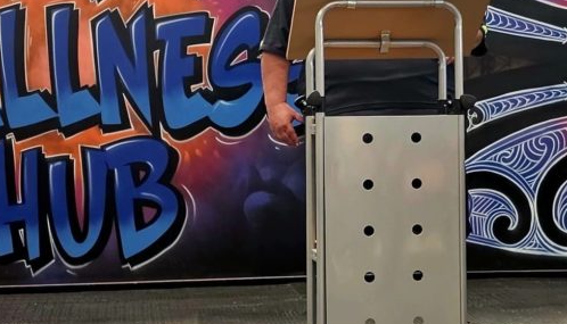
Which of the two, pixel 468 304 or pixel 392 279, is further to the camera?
pixel 468 304

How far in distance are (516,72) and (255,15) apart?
1304 millimetres

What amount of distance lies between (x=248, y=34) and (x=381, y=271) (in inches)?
101

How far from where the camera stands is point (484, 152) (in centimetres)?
549

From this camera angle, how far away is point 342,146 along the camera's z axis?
3.02m

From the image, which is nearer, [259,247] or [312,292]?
[312,292]

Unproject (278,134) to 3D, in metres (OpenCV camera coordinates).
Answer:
(-0.01, -0.08, 3.32)

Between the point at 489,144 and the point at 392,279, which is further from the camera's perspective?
the point at 489,144

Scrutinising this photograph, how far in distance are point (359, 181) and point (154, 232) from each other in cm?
253

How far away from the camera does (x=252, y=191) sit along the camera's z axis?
17.8 feet

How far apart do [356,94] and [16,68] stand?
239 cm

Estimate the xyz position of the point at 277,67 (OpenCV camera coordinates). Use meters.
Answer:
(-0.02, -0.29, 3.50)

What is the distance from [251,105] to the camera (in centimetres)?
543

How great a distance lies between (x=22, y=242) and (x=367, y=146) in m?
2.79

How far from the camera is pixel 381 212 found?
3.04m

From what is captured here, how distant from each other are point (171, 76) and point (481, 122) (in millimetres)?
1513

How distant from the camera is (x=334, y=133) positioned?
9.88ft

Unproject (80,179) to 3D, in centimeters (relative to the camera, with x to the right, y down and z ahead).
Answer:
(-95, 8, 539)

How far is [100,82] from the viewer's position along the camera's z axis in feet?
17.6

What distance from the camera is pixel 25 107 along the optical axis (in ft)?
17.6

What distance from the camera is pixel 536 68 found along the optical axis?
18.0ft
